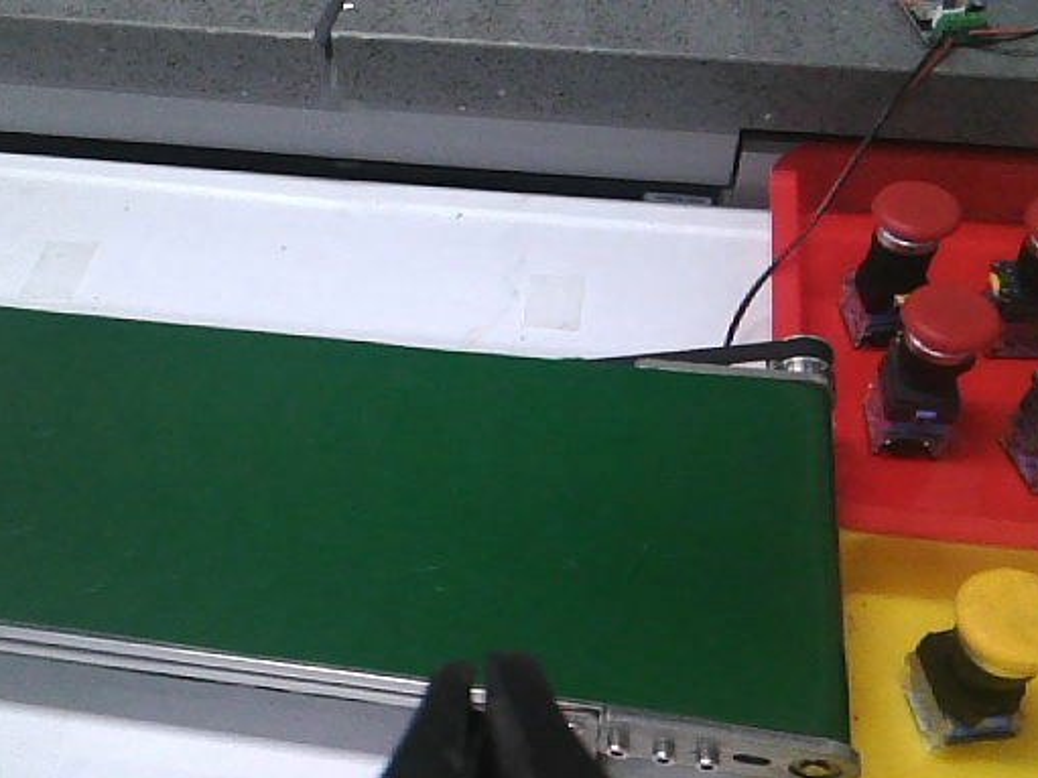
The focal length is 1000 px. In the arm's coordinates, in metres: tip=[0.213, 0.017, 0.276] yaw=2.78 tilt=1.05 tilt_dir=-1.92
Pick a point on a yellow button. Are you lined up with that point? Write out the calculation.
Yellow button: pixel (1016, 624)
Where the gripper would land if lowered vertically: below the picture
Gap right in the picture ≈ 0.161 m
Gap up in the picture ≈ 0.115 m
Picture right, in the arm's axes = (cos(yaw), sin(yaw)) = (cos(2.78), sin(2.78)) = (-0.935, 0.354)
Picture up, in the arm's axes = (-sin(yaw), cos(yaw)) = (-0.354, -0.935)
Move = gap right · picture right + gap up · picture up = 0.161 · (-0.935, 0.354) + 0.115 · (-0.354, -0.935) = (-0.191, -0.051) m
Goal = tip + move = (0.213, 0.017) + (-0.191, -0.051) = (0.022, -0.034) m
Distance to move = √((-0.191)² + (-0.051)²) = 0.198 m
Lined up (within 0.02 m)? 0.198 ≥ 0.02, so no
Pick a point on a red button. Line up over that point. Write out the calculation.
Red button: pixel (917, 212)
Where the gripper would land if lowered vertically: below the picture
Gap right in the picture ≈ 0.186 m
Gap up in the picture ≈ 0.317 m
Picture right, in the arm's axes = (cos(yaw), sin(yaw)) = (cos(2.78), sin(2.78)) = (-0.935, 0.354)
Picture up, in the arm's axes = (-sin(yaw), cos(yaw)) = (-0.354, -0.935)
Move = gap right · picture right + gap up · picture up = 0.186 · (-0.935, 0.354) + 0.317 · (-0.354, -0.935) = (-0.286, -0.231) m
Goal = tip + move = (0.213, 0.017) + (-0.286, -0.231) = (-0.073, -0.214) m
Distance to move = √((-0.286)² + (-0.231)²) = 0.368 m
Lined up before the move (within 0.02 m)? 0.368 ≥ 0.02, so no
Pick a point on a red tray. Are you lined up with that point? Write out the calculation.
Red tray: pixel (965, 496)
Where the gripper would land if lowered vertically: below the picture
Gap right in the picture ≈ 0.200 m
Gap up in the picture ≈ 0.220 m
Picture right, in the arm's axes = (cos(yaw), sin(yaw)) = (cos(2.78), sin(2.78)) = (-0.935, 0.354)
Picture up, in the arm's axes = (-sin(yaw), cos(yaw)) = (-0.354, -0.935)
Move = gap right · picture right + gap up · picture up = 0.200 · (-0.935, 0.354) + 0.220 · (-0.354, -0.935) = (-0.265, -0.135) m
Goal = tip + move = (0.213, 0.017) + (-0.265, -0.135) = (-0.052, -0.118) m
Distance to move = √((-0.265)² + (-0.135)²) = 0.297 m
Lined up (within 0.02 m)? 0.297 ≥ 0.02, so no
